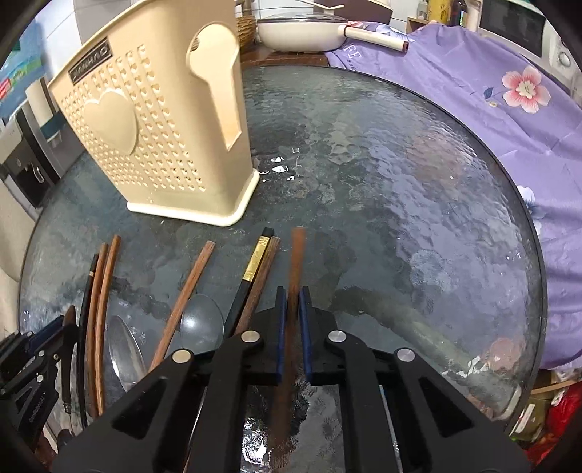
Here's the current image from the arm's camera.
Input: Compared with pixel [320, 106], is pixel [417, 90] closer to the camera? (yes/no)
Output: No.
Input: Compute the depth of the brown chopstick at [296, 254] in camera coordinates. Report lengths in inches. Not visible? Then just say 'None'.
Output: 5.8
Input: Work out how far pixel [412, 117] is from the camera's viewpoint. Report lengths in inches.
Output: 10.2
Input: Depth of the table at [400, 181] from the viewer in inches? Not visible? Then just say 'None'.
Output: 7.2
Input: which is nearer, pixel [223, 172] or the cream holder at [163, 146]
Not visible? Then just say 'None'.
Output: cream holder at [163, 146]
